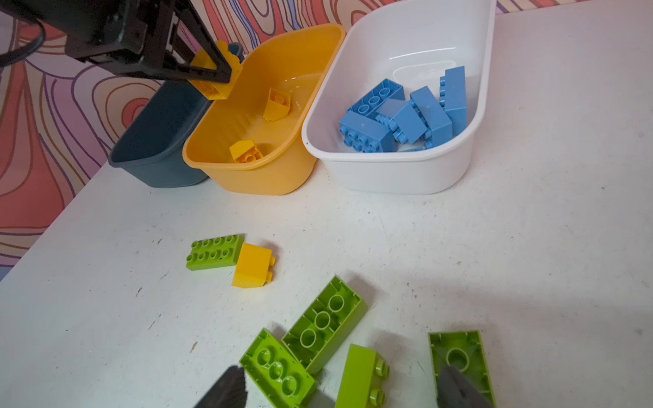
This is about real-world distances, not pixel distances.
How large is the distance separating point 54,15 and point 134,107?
565mm

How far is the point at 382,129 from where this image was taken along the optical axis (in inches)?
11.56

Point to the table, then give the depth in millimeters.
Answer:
[565, 273], 193 millimeters

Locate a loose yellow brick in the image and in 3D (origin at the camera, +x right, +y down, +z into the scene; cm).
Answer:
(254, 264), at (-6.8, 5.5, 27.5)

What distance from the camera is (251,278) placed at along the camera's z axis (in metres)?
0.27

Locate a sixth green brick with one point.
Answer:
(213,251)

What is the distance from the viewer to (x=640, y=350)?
15.8 cm

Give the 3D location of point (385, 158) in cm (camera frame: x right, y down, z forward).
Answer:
(4.7, -3.3, 22.7)

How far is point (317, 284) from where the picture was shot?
0.857 ft

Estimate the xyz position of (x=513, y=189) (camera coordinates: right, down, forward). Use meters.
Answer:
(0.161, -0.011, 0.243)

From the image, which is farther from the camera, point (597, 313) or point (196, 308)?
point (196, 308)

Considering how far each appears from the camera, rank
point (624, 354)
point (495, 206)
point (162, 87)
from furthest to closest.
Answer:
1. point (162, 87)
2. point (495, 206)
3. point (624, 354)

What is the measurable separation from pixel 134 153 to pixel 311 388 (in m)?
0.43

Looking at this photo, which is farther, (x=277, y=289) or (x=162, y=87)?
(x=162, y=87)

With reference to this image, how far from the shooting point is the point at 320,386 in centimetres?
21.1

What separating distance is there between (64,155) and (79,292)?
33.8cm

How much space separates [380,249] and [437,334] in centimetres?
9.0

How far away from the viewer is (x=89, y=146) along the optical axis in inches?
24.39

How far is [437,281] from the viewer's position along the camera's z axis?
0.22m

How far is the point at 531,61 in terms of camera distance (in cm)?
32.0
